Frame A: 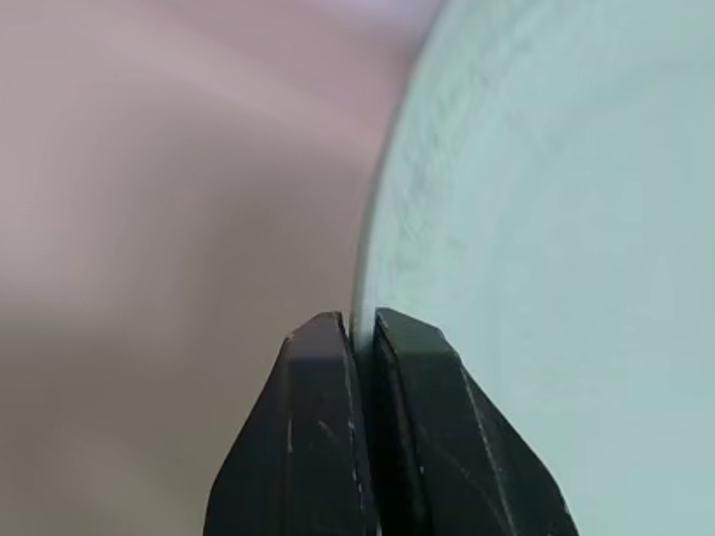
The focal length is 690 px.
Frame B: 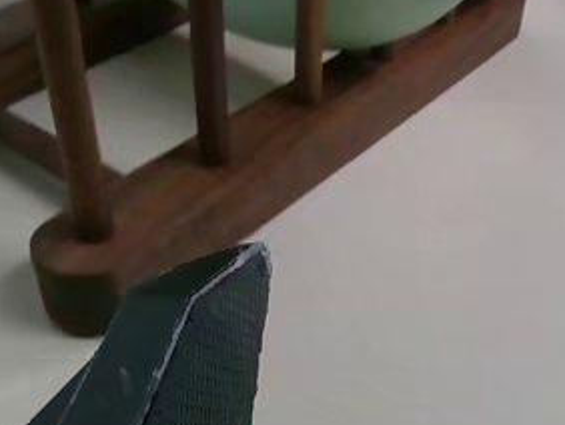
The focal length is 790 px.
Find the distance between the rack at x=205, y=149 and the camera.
210 millimetres
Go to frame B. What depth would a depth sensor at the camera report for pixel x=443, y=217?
225 millimetres
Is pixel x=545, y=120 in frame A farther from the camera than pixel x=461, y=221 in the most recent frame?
No
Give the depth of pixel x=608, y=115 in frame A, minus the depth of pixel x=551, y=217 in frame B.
-90 millimetres
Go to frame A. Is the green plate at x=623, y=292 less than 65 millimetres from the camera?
No
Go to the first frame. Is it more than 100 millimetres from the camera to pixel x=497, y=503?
No
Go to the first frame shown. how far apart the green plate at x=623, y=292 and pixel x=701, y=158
35 millimetres
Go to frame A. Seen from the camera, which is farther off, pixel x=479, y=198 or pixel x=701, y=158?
Pixel x=701, y=158
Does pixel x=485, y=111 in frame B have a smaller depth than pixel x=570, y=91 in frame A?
No
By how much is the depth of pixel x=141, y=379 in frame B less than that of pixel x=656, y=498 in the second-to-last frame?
69 millimetres
